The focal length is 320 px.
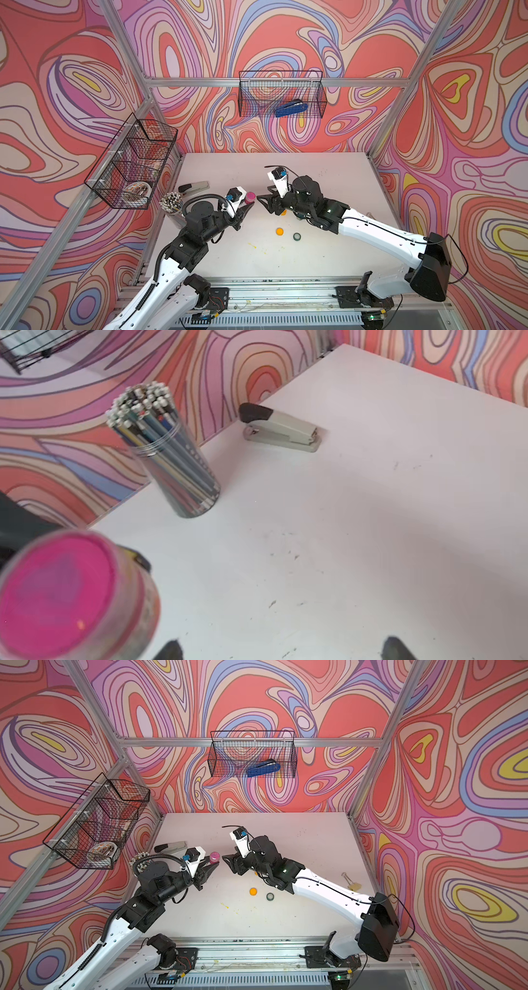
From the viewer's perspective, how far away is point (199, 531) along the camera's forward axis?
19.95 inches

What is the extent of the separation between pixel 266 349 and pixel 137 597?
675 mm

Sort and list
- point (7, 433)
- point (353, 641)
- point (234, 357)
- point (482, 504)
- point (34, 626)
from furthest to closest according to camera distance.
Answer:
point (234, 357) > point (7, 433) > point (482, 504) > point (353, 641) > point (34, 626)

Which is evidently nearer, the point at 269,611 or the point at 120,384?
the point at 269,611

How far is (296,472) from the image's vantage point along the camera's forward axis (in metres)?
0.521

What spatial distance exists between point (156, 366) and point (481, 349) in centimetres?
55.6

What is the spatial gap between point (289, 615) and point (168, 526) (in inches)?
9.65

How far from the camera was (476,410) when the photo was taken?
1.608 feet

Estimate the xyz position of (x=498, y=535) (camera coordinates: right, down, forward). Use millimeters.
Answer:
(281, 44, 371)

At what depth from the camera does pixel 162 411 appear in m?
0.409

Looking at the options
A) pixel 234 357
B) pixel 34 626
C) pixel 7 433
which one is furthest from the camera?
pixel 234 357

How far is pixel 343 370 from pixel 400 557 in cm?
41.0

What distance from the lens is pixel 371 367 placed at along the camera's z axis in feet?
2.079

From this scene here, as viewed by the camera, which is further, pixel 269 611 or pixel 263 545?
pixel 263 545

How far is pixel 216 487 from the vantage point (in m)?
0.528

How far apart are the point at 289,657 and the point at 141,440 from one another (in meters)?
0.295

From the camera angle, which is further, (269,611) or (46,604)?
(269,611)

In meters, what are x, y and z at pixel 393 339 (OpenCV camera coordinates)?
(0.264, -0.294, 0.619)

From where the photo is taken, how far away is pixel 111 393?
0.563 m

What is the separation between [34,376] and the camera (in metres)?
0.496

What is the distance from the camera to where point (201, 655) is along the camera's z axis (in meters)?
0.395

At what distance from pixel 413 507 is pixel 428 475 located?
59mm

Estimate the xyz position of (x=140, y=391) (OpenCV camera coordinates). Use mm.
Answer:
(-156, -124, 413)
